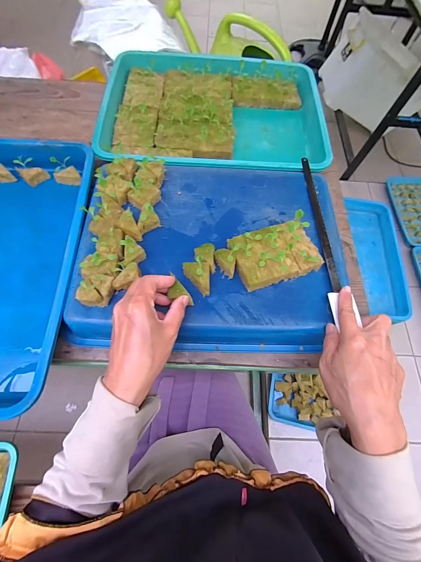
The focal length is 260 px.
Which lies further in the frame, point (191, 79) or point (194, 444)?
point (191, 79)

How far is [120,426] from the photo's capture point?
243mm

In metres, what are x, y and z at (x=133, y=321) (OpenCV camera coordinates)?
(-0.076, 0.039, 0.259)

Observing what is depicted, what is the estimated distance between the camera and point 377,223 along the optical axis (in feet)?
2.943

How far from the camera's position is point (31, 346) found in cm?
35.3

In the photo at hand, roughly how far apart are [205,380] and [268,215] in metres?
0.383

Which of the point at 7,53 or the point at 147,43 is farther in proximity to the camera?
the point at 7,53

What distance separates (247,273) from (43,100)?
57.1 cm

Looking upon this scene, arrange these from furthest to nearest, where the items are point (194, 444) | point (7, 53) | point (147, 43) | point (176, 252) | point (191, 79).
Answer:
point (7, 53) > point (147, 43) > point (191, 79) > point (194, 444) > point (176, 252)

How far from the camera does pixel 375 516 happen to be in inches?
9.56

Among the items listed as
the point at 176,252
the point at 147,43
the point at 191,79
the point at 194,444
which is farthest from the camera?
the point at 147,43

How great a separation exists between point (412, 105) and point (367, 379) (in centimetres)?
181.1

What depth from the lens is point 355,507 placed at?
25.5 cm

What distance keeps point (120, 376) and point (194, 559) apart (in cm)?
16.7

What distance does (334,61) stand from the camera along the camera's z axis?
4.685 feet

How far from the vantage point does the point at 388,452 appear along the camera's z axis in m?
0.237

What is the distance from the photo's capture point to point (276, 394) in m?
0.945

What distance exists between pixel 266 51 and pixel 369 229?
65.0cm

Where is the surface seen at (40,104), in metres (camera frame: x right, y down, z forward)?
(-0.348, -0.361, 0.539)

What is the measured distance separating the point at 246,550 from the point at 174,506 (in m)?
0.092

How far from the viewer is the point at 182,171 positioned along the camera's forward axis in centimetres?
43.0

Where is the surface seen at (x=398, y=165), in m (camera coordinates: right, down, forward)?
(1.131, -0.694, 1.581)

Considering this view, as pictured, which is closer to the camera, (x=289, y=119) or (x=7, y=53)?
(x=289, y=119)
